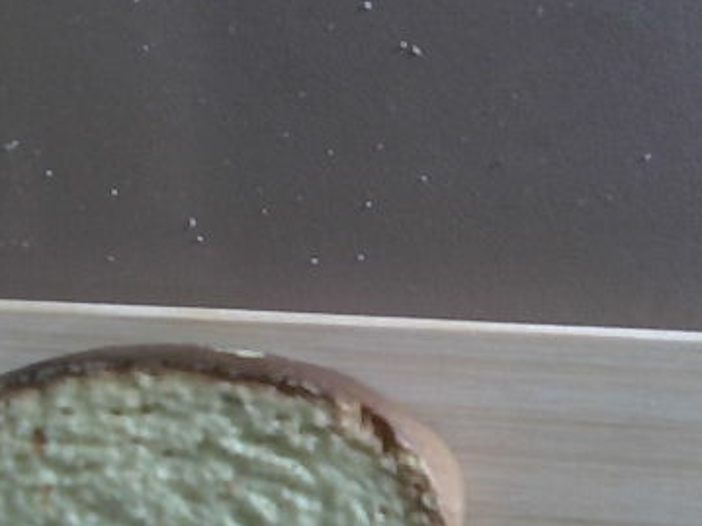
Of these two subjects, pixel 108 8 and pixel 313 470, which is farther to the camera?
pixel 108 8

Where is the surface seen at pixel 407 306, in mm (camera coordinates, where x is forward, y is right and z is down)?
(188, 12, 9)

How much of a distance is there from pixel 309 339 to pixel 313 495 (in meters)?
0.033

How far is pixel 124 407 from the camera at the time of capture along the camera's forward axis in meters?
0.156

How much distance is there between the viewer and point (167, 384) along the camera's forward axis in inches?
6.13

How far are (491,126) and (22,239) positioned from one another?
103 millimetres

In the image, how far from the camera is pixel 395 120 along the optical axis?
190 millimetres

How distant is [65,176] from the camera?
0.197m

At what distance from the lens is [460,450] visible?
6.66 inches

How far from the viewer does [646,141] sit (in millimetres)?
185

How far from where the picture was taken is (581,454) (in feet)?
0.548

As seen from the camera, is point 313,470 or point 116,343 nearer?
point 313,470

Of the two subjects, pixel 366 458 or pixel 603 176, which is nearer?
pixel 366 458

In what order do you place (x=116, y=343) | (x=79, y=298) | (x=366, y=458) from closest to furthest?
(x=366, y=458) → (x=116, y=343) → (x=79, y=298)

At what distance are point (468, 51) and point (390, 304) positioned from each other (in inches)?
2.14

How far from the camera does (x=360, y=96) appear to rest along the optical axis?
19.1cm

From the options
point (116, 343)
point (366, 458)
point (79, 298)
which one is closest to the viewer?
point (366, 458)

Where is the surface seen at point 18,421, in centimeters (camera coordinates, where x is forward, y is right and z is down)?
(15.7, -5.8, 2.8)

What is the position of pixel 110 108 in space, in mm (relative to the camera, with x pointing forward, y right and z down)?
(196, -51, -33)

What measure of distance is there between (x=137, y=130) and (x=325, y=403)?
79 millimetres

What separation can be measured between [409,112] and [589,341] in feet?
0.197

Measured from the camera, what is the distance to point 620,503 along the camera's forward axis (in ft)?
0.545
